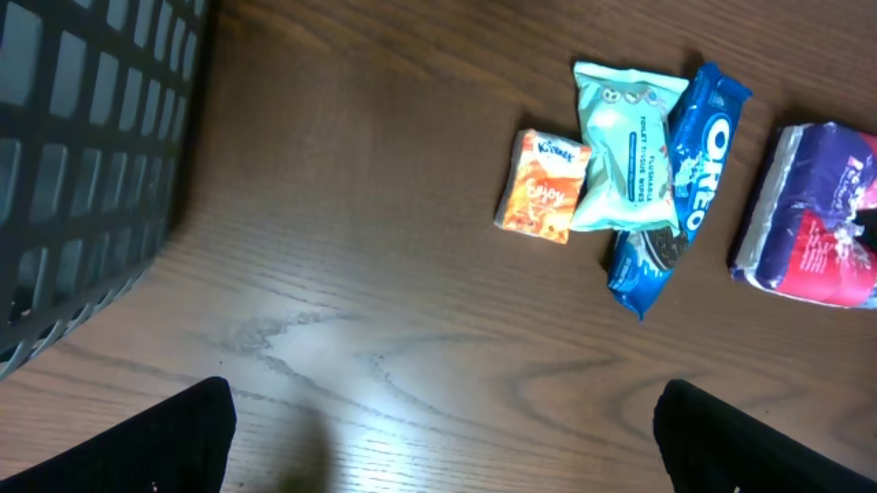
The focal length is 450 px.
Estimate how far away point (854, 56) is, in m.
0.374
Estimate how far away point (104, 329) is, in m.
0.308
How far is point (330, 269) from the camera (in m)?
0.327
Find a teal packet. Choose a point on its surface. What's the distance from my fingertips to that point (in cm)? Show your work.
Where the fingertips would meet: at (437, 405), depth ~ 9.5 cm
Teal packet: at (628, 97), depth ~ 31.0 cm
Ahead = object depth - fingertip depth = 31.0 - 9.5 = 21.5 cm
Right of the fingertips ~ 13.1 cm
Down from the fingertips ~ -13.9 cm
Total distance = sqrt(ahead**2 + right**2 + down**2) = sqrt(21.5**2 + 13.1**2 + (-13.9)**2) = 28.8 cm
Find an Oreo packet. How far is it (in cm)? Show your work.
Pixel: (650, 251)
Edges: (625, 305), (729, 78)
Apparent size = sqrt((729 - 625)**2 + (305 - 78)**2) = 250 px
True size ~ 18.6 cm
Depth = focal length * true size / apparent size = 450 * 18.6 / 250 = 33.5 cm
